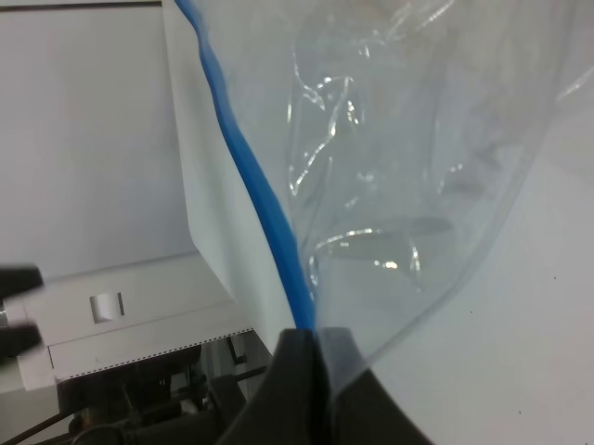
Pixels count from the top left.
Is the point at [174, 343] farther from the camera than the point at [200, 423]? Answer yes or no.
Yes.

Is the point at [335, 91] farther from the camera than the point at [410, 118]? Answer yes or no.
Yes.

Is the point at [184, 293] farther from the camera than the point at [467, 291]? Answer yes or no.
Yes.

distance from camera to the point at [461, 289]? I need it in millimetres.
Estimated at 274 mm.

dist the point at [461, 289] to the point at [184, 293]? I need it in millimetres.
Roughly 963 mm.

